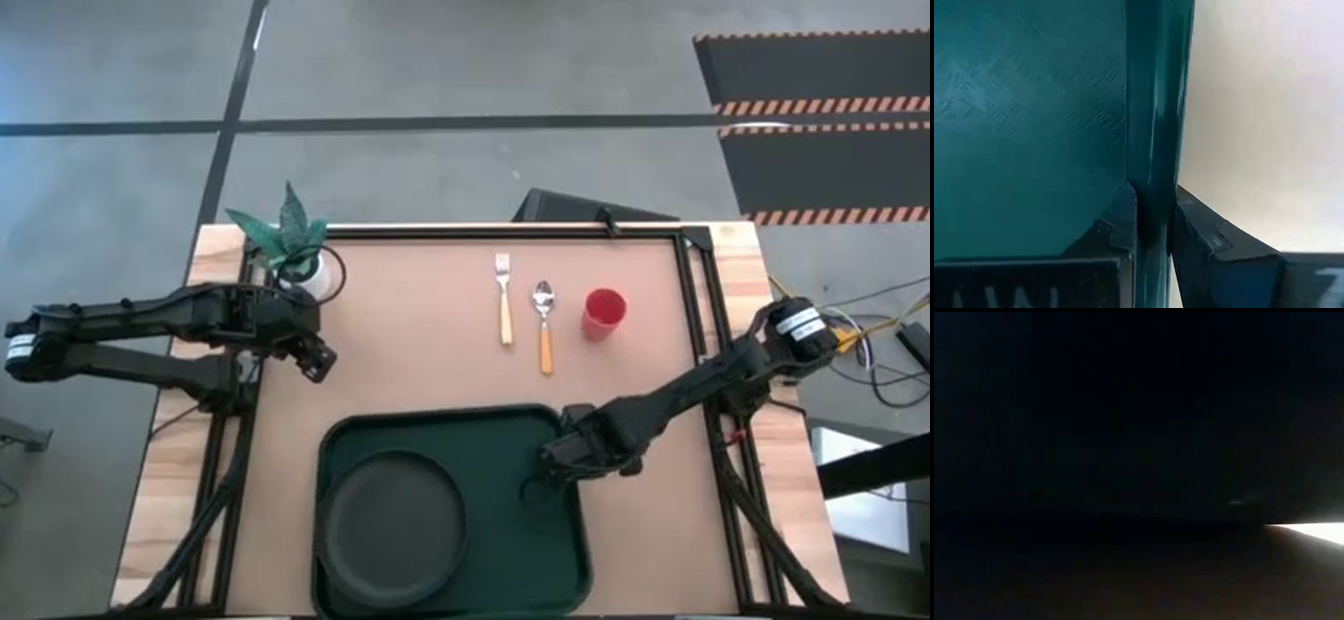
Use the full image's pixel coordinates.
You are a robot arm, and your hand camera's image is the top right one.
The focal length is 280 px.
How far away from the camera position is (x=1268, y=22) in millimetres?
95

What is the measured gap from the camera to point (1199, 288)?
0.07 m

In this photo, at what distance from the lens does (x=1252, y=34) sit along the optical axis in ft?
0.32

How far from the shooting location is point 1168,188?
8.9 cm

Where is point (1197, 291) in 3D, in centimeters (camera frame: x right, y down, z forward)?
(1.5, 3.6, 7.2)

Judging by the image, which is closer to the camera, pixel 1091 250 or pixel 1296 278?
pixel 1296 278

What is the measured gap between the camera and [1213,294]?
6.2cm

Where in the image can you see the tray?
(1154, 102)

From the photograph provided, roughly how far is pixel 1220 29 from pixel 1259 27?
1.3 cm

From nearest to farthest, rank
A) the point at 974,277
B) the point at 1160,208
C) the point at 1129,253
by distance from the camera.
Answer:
the point at 974,277, the point at 1129,253, the point at 1160,208

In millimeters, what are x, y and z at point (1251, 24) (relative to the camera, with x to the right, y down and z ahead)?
(39, -45, 96)

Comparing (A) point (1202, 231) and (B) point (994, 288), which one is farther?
(A) point (1202, 231)

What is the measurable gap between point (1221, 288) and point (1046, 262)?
41 mm

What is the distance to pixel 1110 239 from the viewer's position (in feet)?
0.21

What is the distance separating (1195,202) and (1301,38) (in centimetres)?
6.8

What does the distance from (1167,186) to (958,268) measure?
2.55 inches

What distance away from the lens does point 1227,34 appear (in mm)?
97

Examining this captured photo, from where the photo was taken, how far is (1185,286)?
8.2 centimetres
